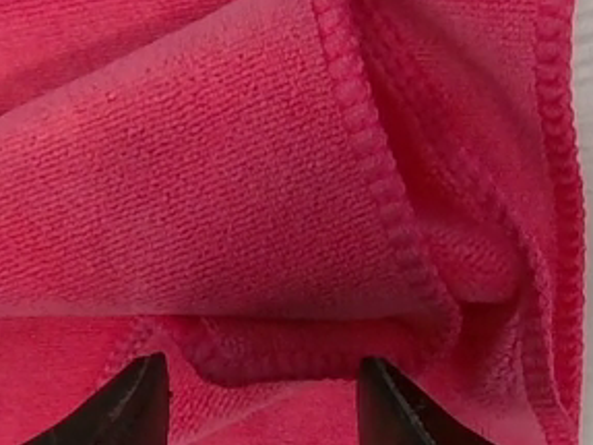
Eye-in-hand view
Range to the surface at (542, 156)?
In this image, the depth of the surface at (542, 156) is roughly 0.147 m.
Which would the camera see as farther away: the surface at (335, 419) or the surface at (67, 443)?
Comparing the surface at (67, 443) and the surface at (335, 419), the more distant object is the surface at (335, 419).
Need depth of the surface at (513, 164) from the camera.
The camera's distance to the surface at (513, 164) comes out to 0.145 m.
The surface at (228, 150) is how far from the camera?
Relative to the camera, the surface at (228, 150) sits at a depth of 0.132 m.
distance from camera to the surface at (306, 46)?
The surface at (306, 46) lies at roughly 0.128 m from the camera.
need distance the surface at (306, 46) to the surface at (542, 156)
In the real scene, the surface at (306, 46) and the surface at (542, 156) are separated by 0.049 m, point to point.
